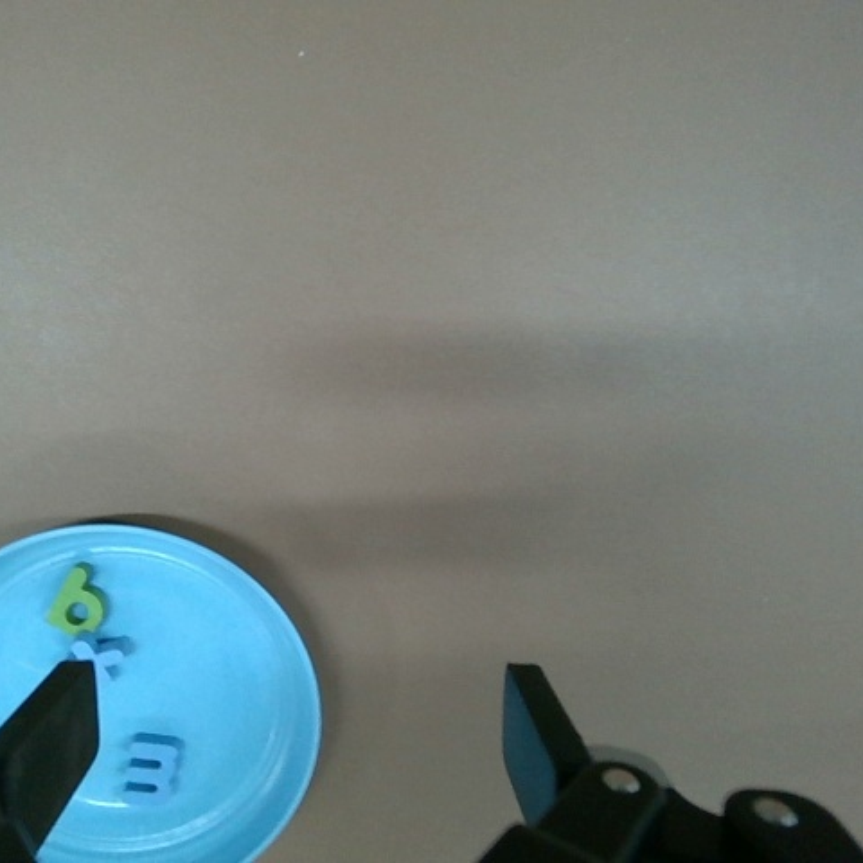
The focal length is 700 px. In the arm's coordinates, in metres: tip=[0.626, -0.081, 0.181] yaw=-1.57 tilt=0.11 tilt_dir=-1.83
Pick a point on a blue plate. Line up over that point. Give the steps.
Blue plate: pixel (232, 711)
Going straight down, the gripper lands at: (285, 521)
Error right in the picture: about -0.029 m
Error up in the picture: about -0.098 m
Picture right, in the arm's axes = (cos(yaw), sin(yaw)) = (cos(-1.57), sin(-1.57)) = (0.001, -1.000)
Picture up, in the arm's axes = (-sin(yaw), cos(yaw)) = (1.000, 0.001)
Move = error right * picture right + error up * picture up = -0.029 * (0.001, -1.000) + (-0.098) * (1.000, 0.001) = (-0.098, 0.029) m
Goal = tip + move = (0.626, -0.081) + (-0.098, 0.029) = (0.528, -0.052) m
Distance to move = sqrt((-0.098)^2 + 0.029^2) = 0.102 m
Lined up before the move (within 0.02 m)? 0.102 >= 0.02, so no
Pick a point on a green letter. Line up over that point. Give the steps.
Green letter: pixel (72, 599)
Going straight down, the gripper lands at: (285, 521)
Error right in the picture: about -0.102 m
Error up in the picture: about -0.032 m
Picture right, in the arm's axes = (cos(yaw), sin(yaw)) = (cos(-1.57), sin(-1.57)) = (0.001, -1.000)
Picture up, in the arm's axes = (-sin(yaw), cos(yaw)) = (1.000, 0.001)
Move = error right * picture right + error up * picture up = -0.102 * (0.001, -1.000) + (-0.032) * (1.000, 0.001) = (-0.032, 0.102) m
Goal = tip + move = (0.626, -0.081) + (-0.032, 0.102) = (0.594, 0.021) m
Distance to move = sqrt((-0.032)^2 + 0.102^2) = 0.107 m
Lined up before the move (within 0.02 m)? 0.107 >= 0.02, so no
